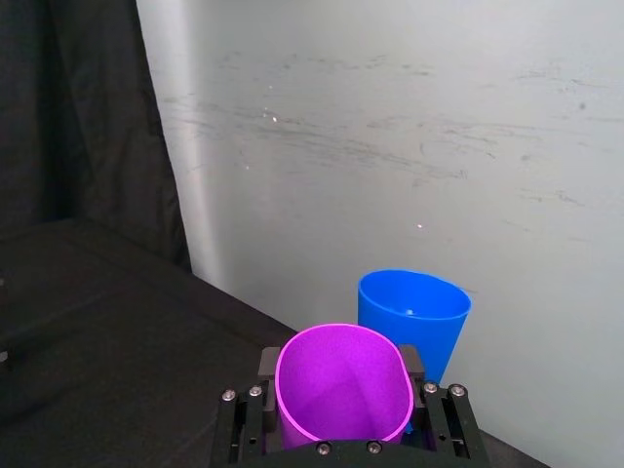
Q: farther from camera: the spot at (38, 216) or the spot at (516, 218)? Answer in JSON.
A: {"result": "spot at (38, 216)"}
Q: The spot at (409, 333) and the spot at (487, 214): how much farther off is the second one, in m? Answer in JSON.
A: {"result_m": 0.341}
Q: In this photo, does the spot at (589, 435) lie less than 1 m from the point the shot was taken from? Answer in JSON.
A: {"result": true}
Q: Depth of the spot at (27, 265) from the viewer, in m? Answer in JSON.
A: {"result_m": 0.587}
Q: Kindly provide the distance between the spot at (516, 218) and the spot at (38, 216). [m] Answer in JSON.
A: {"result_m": 0.826}
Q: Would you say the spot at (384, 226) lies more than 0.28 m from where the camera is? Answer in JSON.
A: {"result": true}
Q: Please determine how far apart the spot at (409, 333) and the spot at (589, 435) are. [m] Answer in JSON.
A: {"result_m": 0.580}
